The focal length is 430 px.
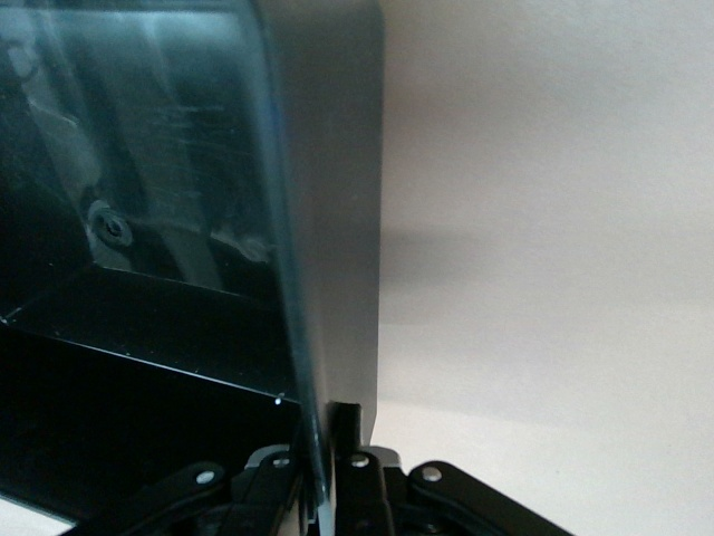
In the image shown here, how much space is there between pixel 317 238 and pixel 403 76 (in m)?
0.113

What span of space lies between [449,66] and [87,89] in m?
0.171

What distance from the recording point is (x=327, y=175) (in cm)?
10.7

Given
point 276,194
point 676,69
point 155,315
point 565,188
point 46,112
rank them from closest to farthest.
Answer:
point 276,194, point 676,69, point 565,188, point 46,112, point 155,315

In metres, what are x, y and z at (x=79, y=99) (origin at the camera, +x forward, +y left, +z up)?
(0.211, 0.138, 0.084)

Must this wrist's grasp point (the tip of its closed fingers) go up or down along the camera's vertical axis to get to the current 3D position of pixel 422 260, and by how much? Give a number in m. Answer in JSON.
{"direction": "up", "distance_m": 0.065}

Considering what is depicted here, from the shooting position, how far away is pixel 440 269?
23.1cm

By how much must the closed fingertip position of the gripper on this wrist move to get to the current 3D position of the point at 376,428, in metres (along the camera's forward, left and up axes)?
(0.152, -0.023, -0.056)

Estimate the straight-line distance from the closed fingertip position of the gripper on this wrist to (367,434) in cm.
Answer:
8.9

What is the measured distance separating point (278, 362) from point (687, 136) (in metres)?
0.236

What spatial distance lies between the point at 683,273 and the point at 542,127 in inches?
4.03

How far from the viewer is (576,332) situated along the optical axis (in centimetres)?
23.7

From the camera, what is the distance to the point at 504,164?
0.637 feet

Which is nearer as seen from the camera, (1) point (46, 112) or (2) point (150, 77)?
(2) point (150, 77)

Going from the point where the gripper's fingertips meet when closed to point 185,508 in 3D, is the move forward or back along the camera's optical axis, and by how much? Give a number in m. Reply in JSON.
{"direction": "back", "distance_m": 0.064}

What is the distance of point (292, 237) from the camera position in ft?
0.294

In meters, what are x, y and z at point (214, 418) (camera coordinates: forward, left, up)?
(0.271, 0.091, -0.094)

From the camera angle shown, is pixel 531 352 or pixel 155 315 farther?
pixel 155 315

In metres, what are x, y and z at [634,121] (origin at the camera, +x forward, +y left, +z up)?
(0.174, -0.112, 0.061)

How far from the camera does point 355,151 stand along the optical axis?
139 millimetres

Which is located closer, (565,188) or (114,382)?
(565,188)

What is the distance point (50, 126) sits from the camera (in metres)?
0.223

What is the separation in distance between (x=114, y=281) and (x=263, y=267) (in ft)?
0.358

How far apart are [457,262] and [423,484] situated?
13.9 centimetres

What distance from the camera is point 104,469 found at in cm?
23.9

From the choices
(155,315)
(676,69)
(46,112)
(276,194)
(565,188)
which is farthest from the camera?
(155,315)

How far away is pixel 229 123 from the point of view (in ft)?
0.655
